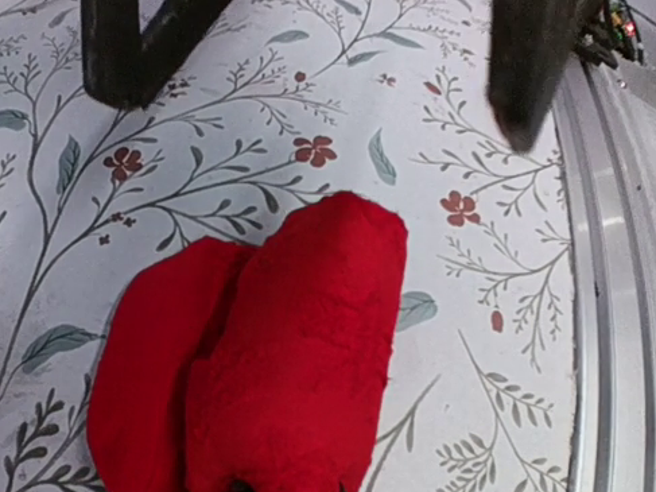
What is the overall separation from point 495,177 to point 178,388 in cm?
16.1

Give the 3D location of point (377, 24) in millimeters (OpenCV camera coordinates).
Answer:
(31, -131, 252)

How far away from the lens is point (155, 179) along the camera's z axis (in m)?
0.155

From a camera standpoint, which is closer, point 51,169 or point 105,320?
point 105,320

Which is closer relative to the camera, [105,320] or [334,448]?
[334,448]

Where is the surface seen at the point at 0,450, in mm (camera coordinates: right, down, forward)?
(-89, 56, 94)

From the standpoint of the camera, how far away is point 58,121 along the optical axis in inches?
6.26

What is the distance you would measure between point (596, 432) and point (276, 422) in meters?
0.130

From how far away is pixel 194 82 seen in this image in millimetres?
188

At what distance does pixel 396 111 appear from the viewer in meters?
0.207

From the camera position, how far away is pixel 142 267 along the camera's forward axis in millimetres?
135

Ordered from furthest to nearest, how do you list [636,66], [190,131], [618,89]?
[636,66] > [618,89] > [190,131]

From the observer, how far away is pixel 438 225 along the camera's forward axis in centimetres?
17.4

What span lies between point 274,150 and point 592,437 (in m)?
0.163

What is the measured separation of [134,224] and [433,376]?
109mm

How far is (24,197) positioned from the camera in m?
0.138

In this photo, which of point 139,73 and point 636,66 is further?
point 636,66

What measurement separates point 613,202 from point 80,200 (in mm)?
252

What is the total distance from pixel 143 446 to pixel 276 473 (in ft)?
0.136

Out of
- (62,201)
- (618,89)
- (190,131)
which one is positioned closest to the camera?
(62,201)

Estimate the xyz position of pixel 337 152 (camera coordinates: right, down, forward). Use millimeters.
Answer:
(4, -37, 182)

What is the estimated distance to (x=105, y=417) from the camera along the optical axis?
10.0 centimetres

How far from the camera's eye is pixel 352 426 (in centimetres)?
8.9
